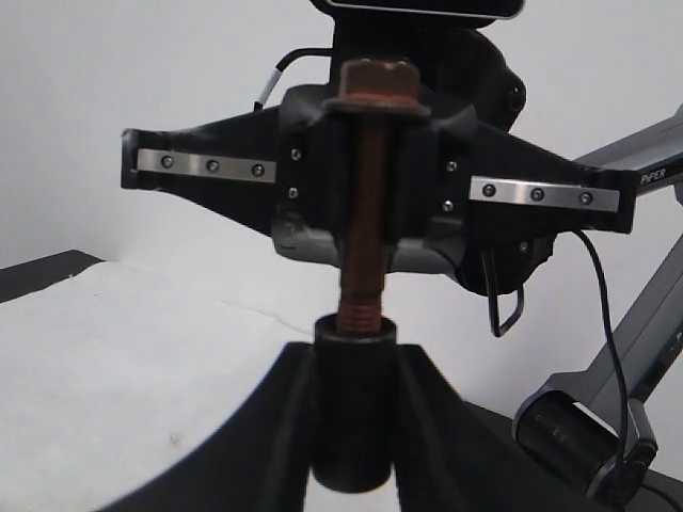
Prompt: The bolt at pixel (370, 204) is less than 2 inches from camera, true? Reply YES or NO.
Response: NO

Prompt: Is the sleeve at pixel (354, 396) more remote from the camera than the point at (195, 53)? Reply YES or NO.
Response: NO

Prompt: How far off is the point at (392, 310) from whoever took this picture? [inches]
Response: 30.7

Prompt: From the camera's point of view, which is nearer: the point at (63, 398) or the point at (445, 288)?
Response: point at (63, 398)

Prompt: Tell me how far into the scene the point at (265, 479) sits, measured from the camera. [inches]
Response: 2.6

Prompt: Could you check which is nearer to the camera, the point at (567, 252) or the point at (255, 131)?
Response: point at (255, 131)

